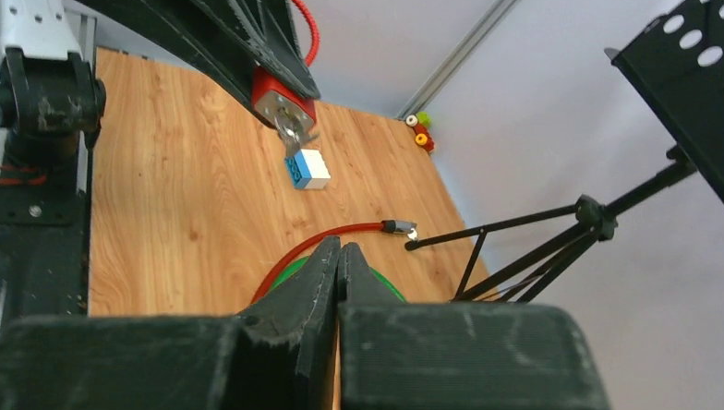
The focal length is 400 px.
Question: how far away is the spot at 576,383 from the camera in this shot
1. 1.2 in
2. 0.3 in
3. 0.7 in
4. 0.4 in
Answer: 1

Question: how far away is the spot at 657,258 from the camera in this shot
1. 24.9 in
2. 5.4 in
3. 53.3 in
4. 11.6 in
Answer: 1

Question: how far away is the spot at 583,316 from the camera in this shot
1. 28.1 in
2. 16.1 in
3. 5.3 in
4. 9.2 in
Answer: 1

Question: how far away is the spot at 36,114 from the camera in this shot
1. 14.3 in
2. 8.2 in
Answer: 1

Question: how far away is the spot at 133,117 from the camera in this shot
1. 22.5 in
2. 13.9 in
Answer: 1

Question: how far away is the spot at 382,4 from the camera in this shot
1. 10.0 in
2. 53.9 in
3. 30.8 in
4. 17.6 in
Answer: 3

